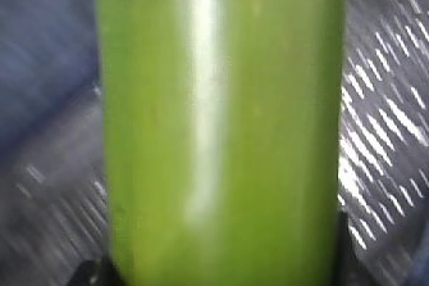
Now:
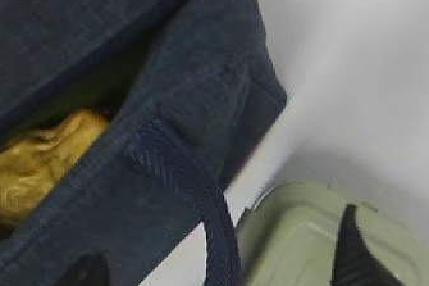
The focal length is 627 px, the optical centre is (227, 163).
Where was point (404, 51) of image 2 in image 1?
out of view
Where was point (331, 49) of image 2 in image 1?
out of view
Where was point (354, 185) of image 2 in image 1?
out of view
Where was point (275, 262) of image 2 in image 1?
out of view
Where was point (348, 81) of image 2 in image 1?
out of view
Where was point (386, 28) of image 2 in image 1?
out of view
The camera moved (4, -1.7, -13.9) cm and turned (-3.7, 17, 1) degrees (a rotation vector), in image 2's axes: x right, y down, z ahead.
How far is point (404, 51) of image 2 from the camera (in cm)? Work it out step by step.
In image 1: out of view, so can't triangulate
Depth by eye ≈ 38.7 cm
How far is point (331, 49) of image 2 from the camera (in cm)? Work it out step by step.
In image 1: out of view, so can't triangulate
Depth by eye ≈ 39.0 cm
